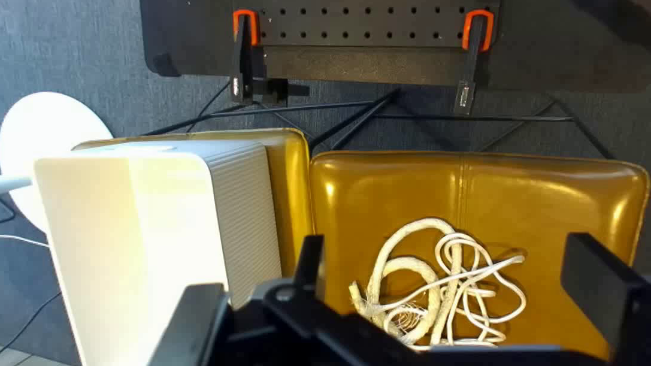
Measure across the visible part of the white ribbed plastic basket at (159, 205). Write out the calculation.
Physical span ≈ 32.4 cm
Edge pixels: (59, 283), (276, 236)
Span in pixels = sqrt((276 - 59)^2 + (283 - 236)^2) = 222 px
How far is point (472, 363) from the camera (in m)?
0.088
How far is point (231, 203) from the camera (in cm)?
55.9
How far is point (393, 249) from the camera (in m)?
0.669
